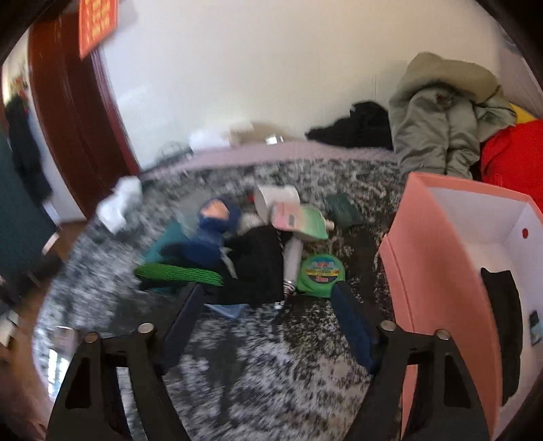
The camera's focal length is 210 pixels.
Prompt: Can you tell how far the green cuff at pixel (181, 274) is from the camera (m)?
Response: I'd say 0.209 metres.

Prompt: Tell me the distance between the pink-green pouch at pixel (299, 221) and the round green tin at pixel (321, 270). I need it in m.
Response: 0.072 metres or so.

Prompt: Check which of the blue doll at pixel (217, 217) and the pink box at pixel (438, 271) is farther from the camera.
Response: That would be the blue doll.

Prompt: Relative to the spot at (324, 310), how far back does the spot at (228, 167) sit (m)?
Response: Estimated 0.289 metres.

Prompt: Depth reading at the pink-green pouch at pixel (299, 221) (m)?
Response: Somewhere near 0.272 metres.

